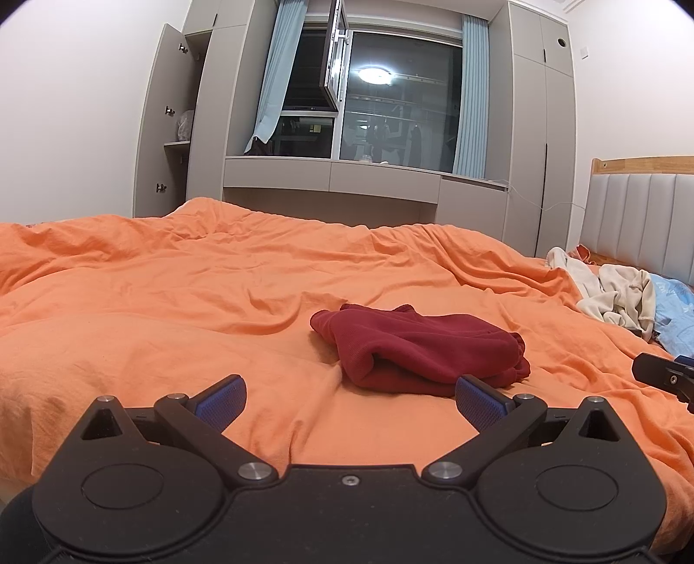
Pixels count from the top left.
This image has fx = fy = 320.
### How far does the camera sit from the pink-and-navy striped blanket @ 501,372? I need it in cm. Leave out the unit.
no pink-and-navy striped blanket visible

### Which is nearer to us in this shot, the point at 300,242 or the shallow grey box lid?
can't see any shallow grey box lid

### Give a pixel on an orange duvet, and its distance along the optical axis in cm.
174,313, 48 centimetres

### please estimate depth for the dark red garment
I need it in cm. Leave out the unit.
31

